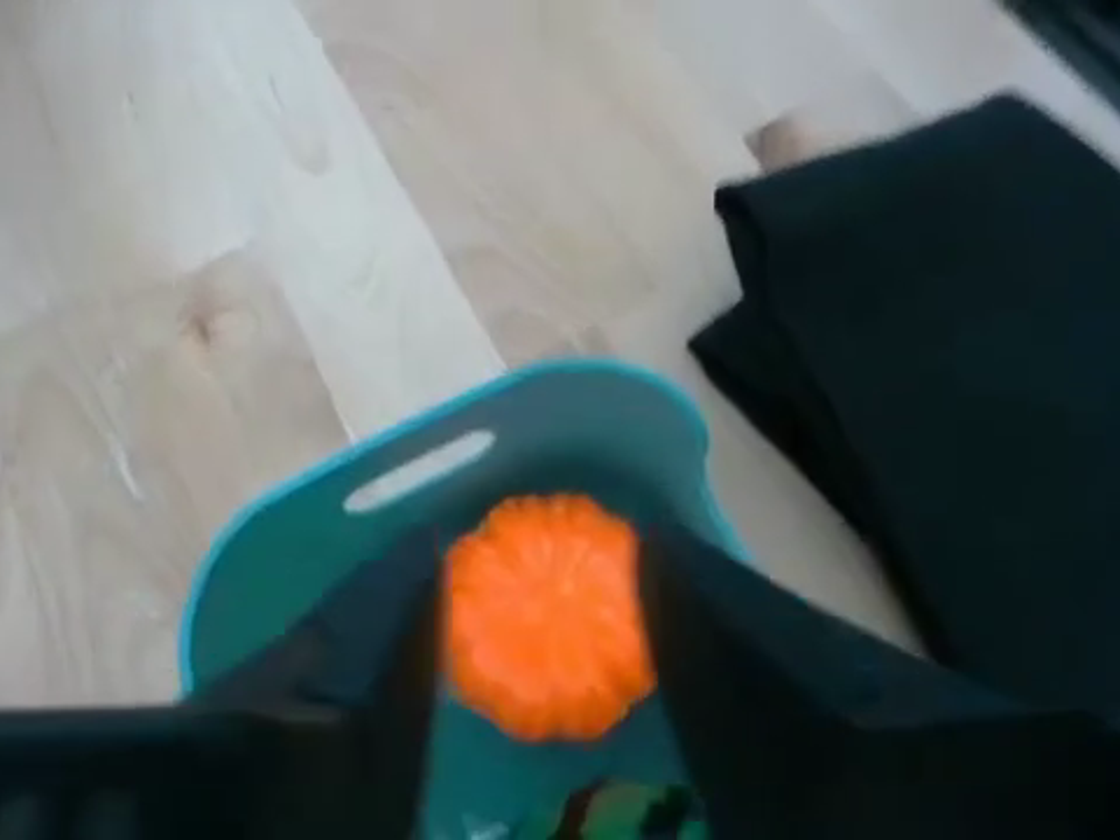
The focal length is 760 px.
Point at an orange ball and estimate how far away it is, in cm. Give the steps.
Pixel: (547, 612)
Edges: (547, 495), (547, 740)
Apparent size = 740 − 495 = 245 px
Real size ≈ 4.7 cm
Distance = focal length × real size ÷ apparent size = 760 × 4.7 ÷ 245 = 14.6 cm
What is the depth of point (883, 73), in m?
0.22
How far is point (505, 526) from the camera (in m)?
0.15
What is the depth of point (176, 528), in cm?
20.4
